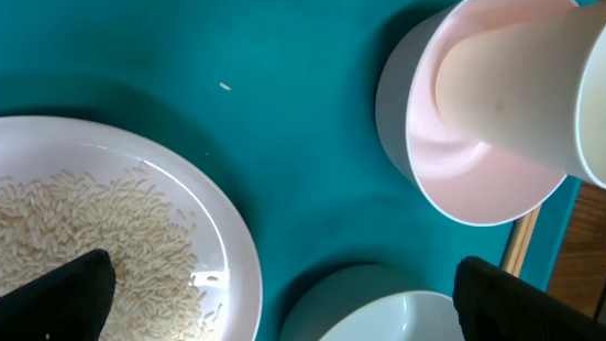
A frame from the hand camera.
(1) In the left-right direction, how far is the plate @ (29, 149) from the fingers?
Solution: 10.9 cm left, approximately.
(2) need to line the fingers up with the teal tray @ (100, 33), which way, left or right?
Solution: Looks like left.
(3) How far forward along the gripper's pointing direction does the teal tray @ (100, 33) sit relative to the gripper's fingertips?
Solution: 9.0 cm forward.
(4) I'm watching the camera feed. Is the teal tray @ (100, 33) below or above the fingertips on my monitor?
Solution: The teal tray @ (100, 33) appears above the fingertips in the shot.
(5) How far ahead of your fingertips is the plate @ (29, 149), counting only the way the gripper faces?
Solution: 6.3 cm or so.
